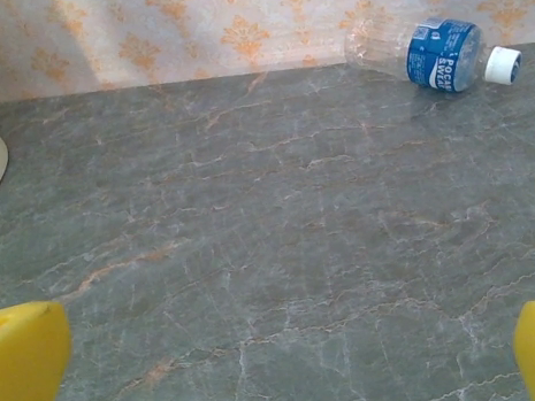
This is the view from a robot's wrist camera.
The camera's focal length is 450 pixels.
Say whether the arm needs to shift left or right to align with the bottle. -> Right.
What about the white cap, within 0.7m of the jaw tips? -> Yes.
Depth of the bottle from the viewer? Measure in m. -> Approximately 0.392m.
